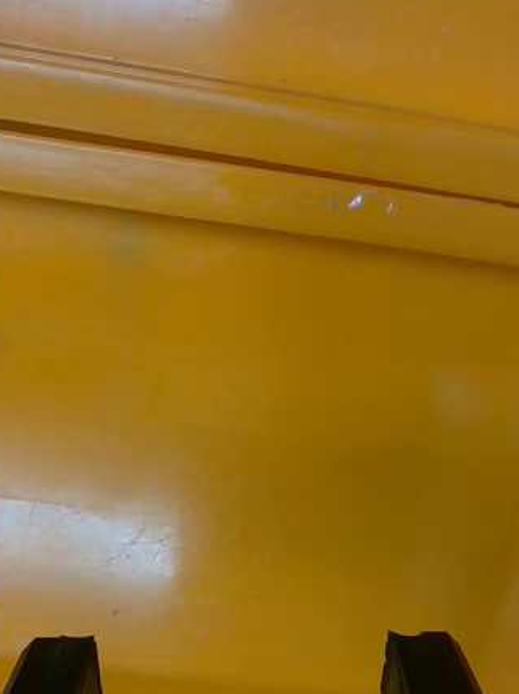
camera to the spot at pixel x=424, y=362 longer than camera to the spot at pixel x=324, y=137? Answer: Yep
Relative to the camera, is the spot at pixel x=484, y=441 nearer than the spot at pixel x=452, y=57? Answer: Nope
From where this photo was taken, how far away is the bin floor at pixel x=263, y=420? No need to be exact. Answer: 26 centimetres
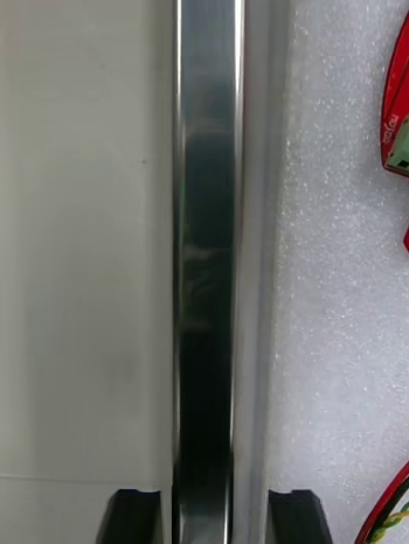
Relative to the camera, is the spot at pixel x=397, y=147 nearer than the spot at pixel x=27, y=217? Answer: Yep
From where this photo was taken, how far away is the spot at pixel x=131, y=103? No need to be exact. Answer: 11 centimetres
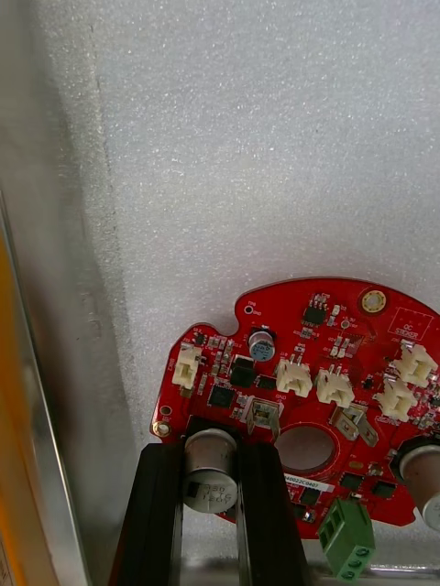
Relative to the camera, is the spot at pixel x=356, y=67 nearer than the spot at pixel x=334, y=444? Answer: Yep
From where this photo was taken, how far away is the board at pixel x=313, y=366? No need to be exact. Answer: 10 centimetres
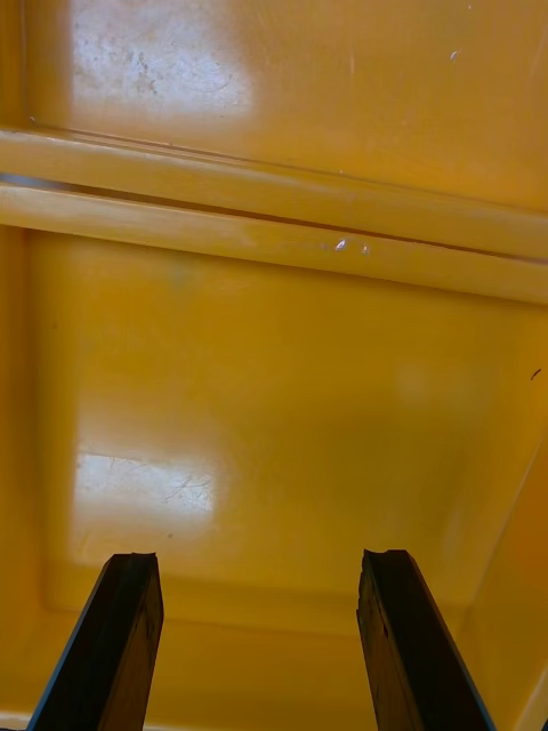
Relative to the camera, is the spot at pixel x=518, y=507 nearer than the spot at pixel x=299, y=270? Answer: Nope
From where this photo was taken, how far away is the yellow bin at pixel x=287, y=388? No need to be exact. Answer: 26 centimetres
